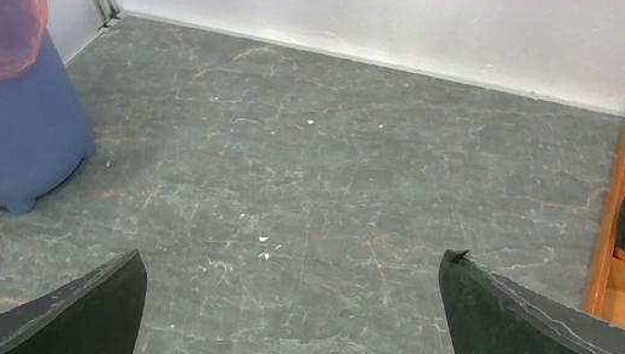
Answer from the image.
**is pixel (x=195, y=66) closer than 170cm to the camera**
yep

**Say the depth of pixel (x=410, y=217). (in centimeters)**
61.2

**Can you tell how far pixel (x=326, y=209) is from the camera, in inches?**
24.8

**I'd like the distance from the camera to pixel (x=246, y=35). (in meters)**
0.896

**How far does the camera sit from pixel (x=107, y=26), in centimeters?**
100.3

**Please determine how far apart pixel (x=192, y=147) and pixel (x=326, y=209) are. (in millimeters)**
221

